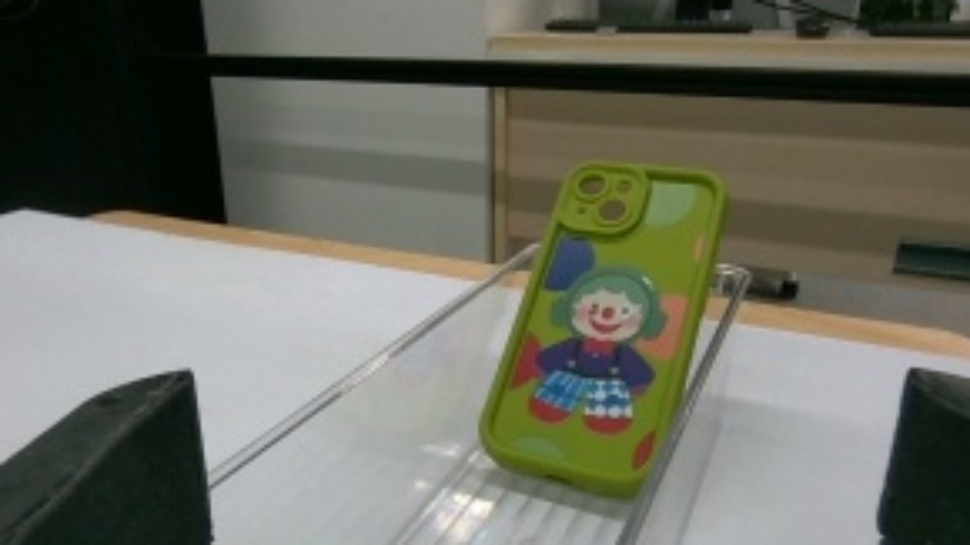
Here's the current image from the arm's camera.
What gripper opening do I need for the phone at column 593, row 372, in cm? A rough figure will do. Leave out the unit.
7

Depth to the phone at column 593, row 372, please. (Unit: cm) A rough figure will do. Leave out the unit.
30

